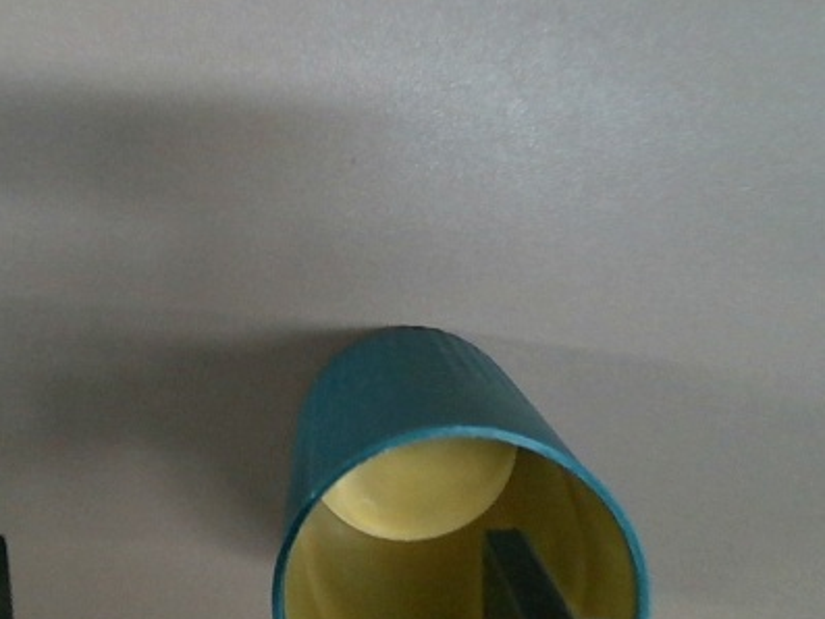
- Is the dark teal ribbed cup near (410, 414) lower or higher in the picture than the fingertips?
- Higher
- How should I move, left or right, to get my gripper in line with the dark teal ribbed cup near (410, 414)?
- Right
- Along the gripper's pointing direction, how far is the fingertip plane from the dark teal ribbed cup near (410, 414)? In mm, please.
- Approximately 22 millimetres
